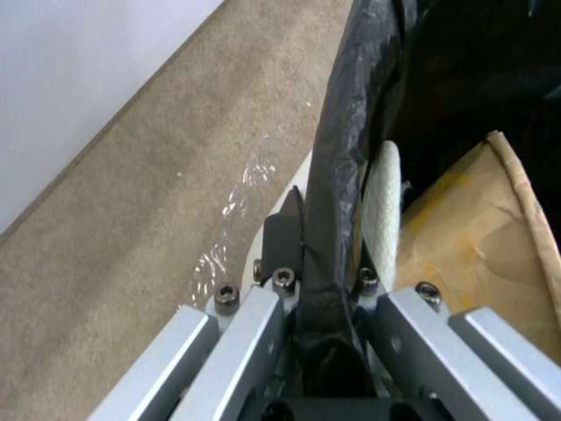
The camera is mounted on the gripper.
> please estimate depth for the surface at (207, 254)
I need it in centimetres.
About 42.3 centimetres.
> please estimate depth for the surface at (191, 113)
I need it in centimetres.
About 49.7 centimetres.
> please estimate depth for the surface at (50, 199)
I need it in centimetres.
About 40.3 centimetres.
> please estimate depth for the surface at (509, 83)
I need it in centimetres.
About 16.4 centimetres.
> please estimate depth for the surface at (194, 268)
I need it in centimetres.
About 41.2 centimetres.
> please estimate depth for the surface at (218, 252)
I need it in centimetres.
About 42.8 centimetres.
